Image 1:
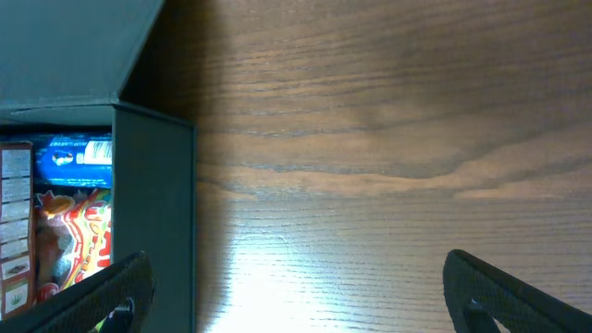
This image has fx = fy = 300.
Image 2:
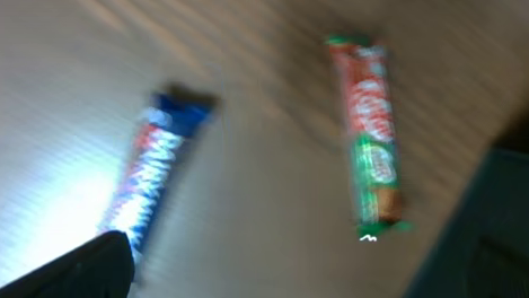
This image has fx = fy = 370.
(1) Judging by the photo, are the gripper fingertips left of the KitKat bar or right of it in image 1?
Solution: Right
